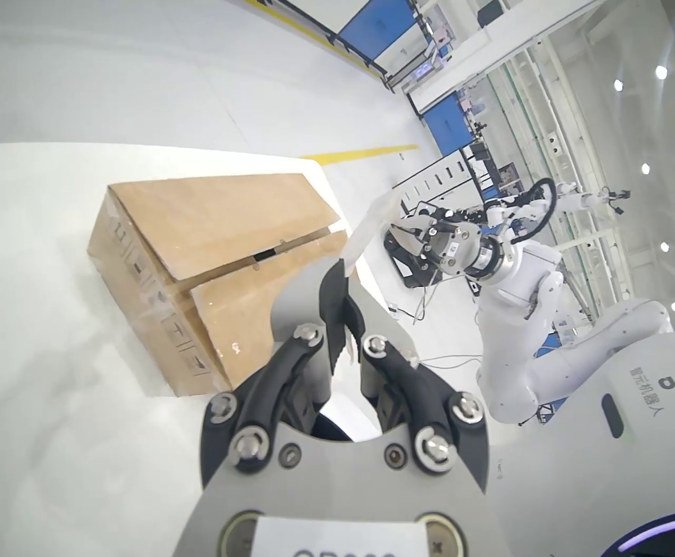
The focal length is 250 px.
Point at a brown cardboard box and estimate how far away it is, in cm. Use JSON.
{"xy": [195, 260], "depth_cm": 24.9}
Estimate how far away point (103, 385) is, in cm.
29.1
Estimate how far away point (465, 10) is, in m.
4.41
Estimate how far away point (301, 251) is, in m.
0.38
